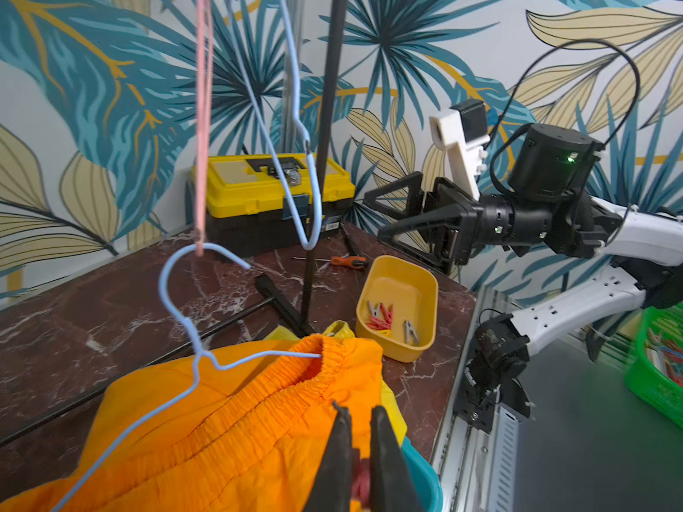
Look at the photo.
the surface at (x=274, y=289) depth from viewpoint - 624 mm.
the surface at (x=325, y=488) depth estimate - 64 mm.
camera range to the surface at (x=260, y=108) - 830 mm.
depth of the surface at (x=586, y=74) - 516 mm.
the surface at (x=400, y=423) z distance from camera - 363 mm.
the surface at (x=275, y=48) distance to camera - 784 mm.
